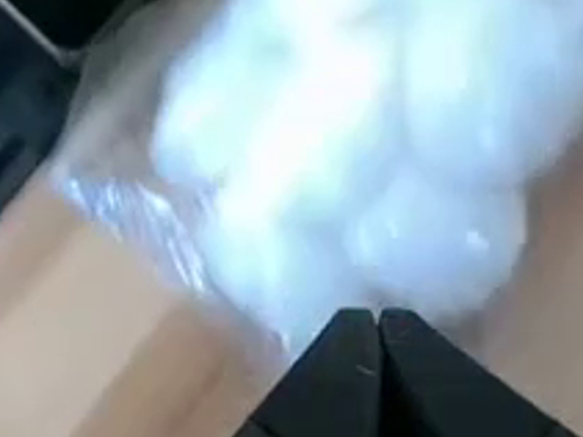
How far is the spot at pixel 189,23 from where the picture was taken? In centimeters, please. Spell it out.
eighteen centimetres
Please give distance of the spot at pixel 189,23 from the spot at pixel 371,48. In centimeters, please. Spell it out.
five centimetres
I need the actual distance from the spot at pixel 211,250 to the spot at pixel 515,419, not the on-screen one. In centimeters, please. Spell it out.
eight centimetres
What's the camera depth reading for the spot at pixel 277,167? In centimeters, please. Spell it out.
fifteen centimetres
